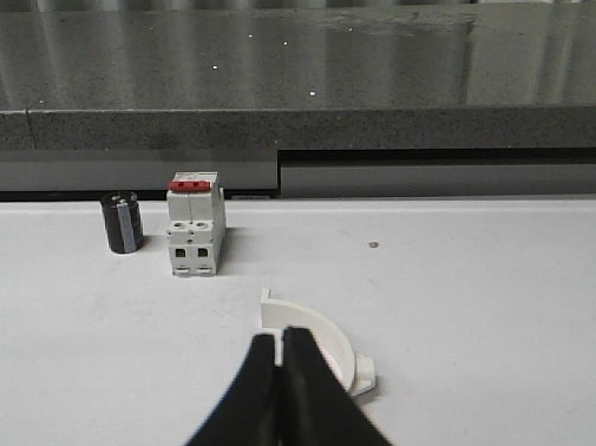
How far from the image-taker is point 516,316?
0.415 metres

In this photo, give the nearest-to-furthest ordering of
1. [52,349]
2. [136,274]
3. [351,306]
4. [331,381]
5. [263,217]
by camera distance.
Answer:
[331,381]
[52,349]
[351,306]
[136,274]
[263,217]

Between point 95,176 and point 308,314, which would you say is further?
point 95,176

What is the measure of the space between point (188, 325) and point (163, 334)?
0.019m

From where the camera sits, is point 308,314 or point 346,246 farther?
point 346,246

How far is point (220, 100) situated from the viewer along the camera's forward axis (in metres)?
0.552

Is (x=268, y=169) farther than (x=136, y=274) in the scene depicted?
Yes

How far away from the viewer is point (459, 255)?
48.5 centimetres

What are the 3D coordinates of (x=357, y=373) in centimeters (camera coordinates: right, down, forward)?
(3.5, 8.9, 34.9)

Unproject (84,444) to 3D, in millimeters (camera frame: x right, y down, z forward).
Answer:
(-118, 122, 322)

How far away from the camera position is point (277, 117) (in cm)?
52.9

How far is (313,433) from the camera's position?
0.078 metres

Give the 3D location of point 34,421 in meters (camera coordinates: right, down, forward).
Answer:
(-0.152, 0.115, 0.335)

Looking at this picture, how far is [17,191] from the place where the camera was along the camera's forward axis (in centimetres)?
58.7

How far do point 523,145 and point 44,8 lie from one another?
3.016ft

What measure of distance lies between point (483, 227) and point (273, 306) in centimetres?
22.8

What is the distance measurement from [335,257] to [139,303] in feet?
0.532

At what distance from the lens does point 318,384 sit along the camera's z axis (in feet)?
0.298

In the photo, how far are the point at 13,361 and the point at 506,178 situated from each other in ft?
1.498

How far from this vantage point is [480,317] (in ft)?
1.359

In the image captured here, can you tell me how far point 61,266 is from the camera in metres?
0.479

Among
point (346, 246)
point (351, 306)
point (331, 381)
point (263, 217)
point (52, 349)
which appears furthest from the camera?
point (263, 217)

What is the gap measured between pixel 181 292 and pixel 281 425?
364 mm
